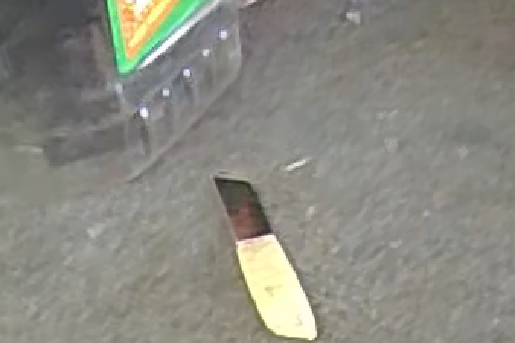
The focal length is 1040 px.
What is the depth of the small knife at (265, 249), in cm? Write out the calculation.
Edge pixels: (225, 176), (297, 339)
Real size across the line of sight ~ 7.8 cm
Size in pixels = sqrt((297 - 225)**2 + (339 - 176)**2) = 178 px
Distance from the camera = focal length * real size / size in pixels = 1040 * 7.8 / 178 = 45.6 cm
